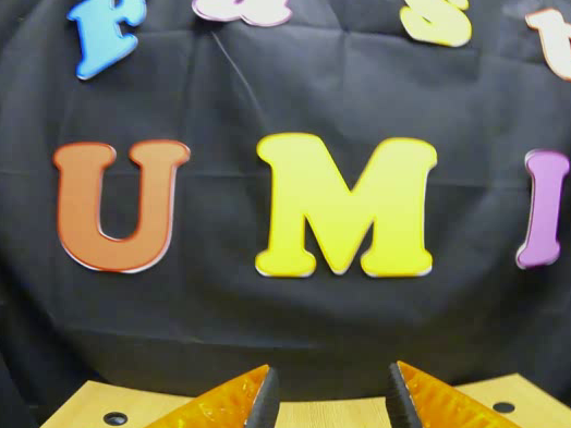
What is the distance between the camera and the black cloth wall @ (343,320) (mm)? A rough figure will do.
~512 mm
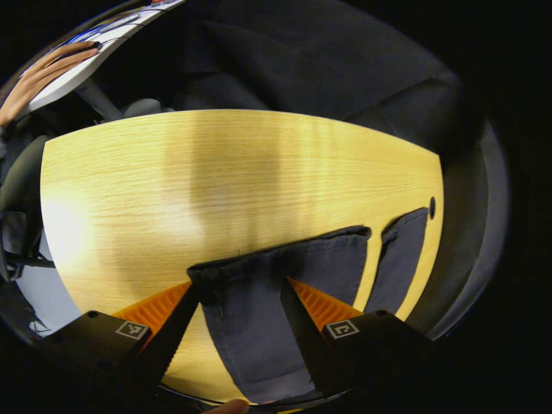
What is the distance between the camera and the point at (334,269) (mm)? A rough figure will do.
~172 mm
